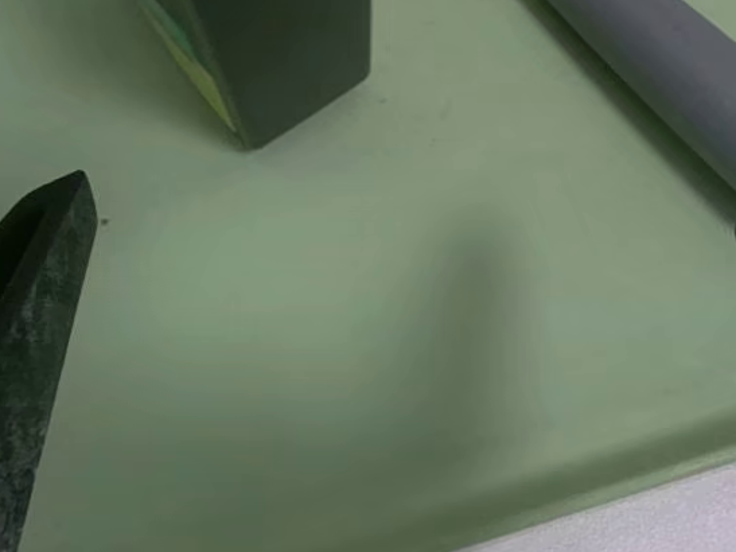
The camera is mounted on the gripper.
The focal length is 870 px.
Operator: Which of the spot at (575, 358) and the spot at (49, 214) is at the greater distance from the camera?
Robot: The spot at (575, 358)
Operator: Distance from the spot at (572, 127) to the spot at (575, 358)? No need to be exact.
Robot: 53 mm
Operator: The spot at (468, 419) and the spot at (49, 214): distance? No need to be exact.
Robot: 105 mm
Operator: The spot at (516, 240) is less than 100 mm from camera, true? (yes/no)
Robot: No
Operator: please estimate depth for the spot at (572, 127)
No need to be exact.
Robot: 198 mm
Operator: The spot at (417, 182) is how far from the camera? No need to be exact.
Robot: 195 mm
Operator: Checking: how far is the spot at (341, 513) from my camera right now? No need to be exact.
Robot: 180 mm
